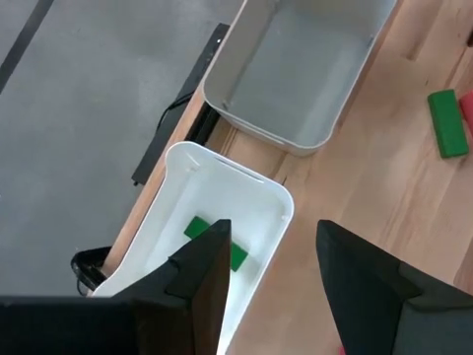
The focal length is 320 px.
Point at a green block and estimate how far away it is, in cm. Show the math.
Pixel: (441, 100)
Opposite edges: (441, 91), (455, 156)
Size in the image = sqrt((455 - 441)^2 + (156 - 91)^2) = 66 px
Physical size ≈ 7.5 cm
Distance from the camera = focal length * physical size / size in the image = 320 * 7.5 / 66 = 36.4 cm
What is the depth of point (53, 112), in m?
1.35
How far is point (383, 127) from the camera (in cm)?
36.6
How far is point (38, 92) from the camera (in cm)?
137.5
